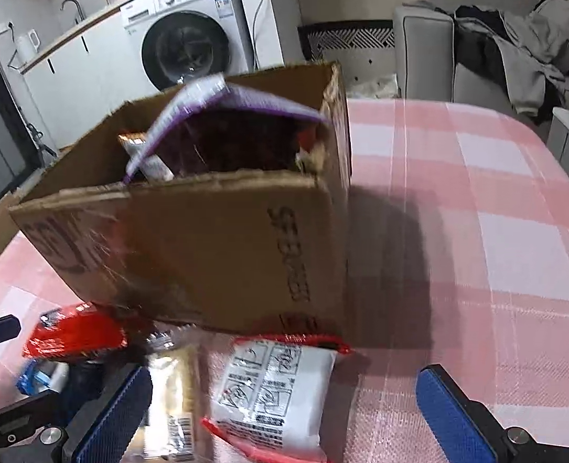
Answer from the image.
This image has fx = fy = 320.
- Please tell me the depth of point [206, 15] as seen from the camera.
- ~139.8 cm
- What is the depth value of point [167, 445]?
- ~14.3 cm
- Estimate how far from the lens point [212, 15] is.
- ~139.7 cm
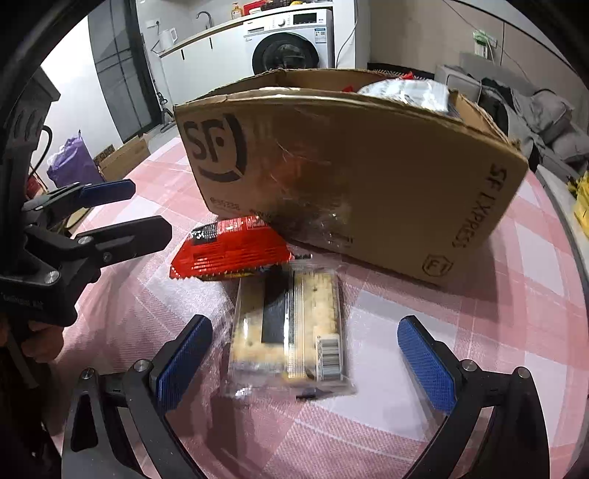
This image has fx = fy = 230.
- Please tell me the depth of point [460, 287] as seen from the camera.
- ~15.3 cm
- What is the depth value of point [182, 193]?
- ~24.7 cm
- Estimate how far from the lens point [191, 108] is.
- ~10.5 cm
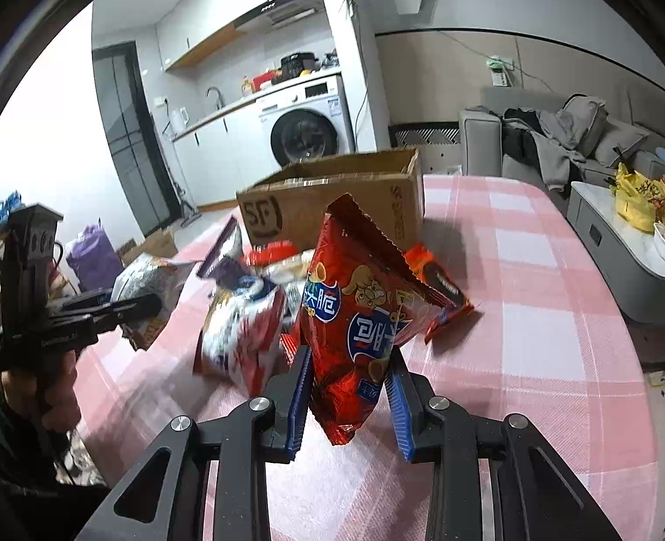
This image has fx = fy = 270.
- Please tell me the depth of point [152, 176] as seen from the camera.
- ~235.0 cm
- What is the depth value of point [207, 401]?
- ~21.4 cm
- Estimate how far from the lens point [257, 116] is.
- ~193.0 cm
